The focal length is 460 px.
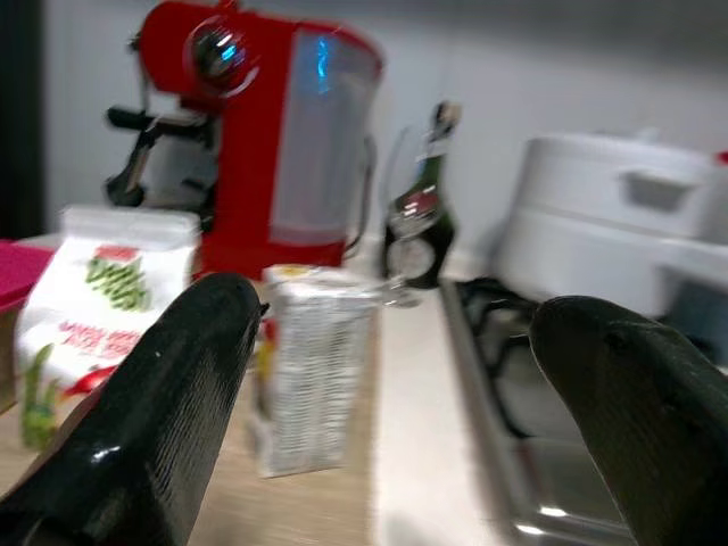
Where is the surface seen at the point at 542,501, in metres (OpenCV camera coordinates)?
(0.088, 0.113, 0.223)

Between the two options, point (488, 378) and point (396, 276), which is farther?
point (396, 276)

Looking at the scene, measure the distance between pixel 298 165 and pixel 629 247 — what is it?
32.6cm

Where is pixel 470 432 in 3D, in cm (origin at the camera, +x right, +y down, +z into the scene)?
(7.0, 10.6, 29.5)

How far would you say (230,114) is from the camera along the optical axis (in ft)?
1.515

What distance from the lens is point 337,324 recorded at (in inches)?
8.32

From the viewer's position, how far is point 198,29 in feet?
1.444

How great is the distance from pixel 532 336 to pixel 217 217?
0.435 meters

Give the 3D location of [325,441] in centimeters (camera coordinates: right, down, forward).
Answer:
(-1.8, 8.6, 22.8)

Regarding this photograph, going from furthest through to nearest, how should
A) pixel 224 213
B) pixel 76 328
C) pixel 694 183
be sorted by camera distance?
1. pixel 224 213
2. pixel 694 183
3. pixel 76 328

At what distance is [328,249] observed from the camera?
0.517 meters

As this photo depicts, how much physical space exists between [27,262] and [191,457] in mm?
249

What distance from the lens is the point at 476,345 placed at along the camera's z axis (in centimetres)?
40.6

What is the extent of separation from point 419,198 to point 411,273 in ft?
0.297

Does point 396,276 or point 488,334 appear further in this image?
point 396,276

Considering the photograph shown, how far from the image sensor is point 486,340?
427 millimetres

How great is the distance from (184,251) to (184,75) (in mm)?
315

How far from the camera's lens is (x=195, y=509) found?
71 millimetres

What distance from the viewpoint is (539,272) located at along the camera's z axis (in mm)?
455

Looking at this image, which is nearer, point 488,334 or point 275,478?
point 275,478

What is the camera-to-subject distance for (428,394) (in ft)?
1.103

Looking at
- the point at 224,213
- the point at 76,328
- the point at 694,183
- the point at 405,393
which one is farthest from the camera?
the point at 224,213

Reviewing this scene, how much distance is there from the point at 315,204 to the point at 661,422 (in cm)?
44.2
